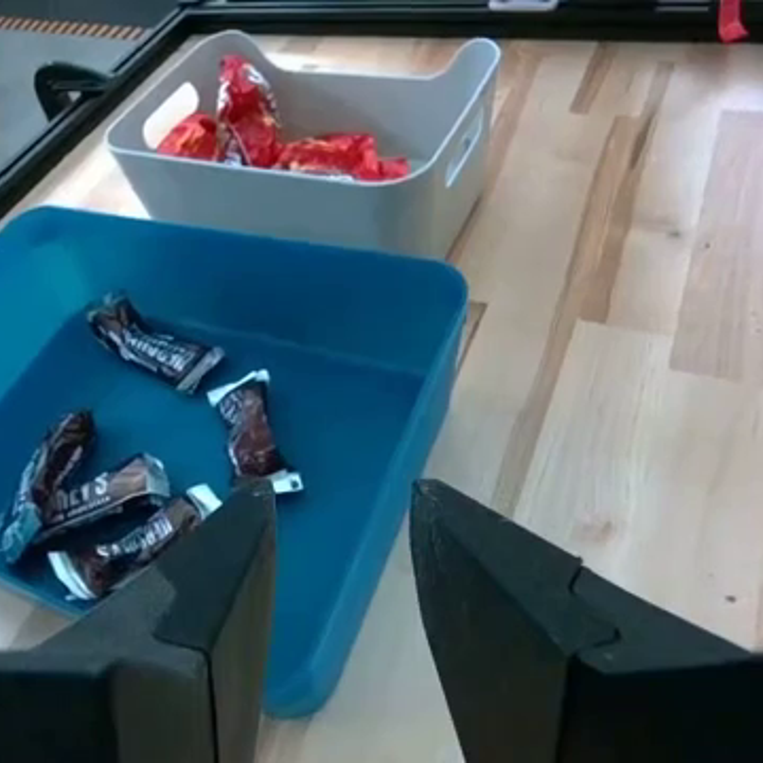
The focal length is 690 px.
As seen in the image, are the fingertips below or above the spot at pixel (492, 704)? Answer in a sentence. In the image, the fingertips are above the spot at pixel (492, 704).
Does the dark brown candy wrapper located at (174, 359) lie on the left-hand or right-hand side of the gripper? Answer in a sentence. Measured against the claw, the dark brown candy wrapper located at (174, 359) lies left.
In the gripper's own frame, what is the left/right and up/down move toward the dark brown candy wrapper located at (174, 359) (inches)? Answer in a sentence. The sideways and vertical offset from the gripper's axis to the dark brown candy wrapper located at (174, 359) is 3 in left and 2 in down.
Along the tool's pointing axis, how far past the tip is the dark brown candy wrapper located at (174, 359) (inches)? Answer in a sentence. Projected onto the approach axis, the distance from the fingertips to the dark brown candy wrapper located at (174, 359) comes to 10 in.
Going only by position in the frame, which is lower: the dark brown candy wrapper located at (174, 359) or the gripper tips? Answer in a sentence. The gripper tips are lower in the frame.
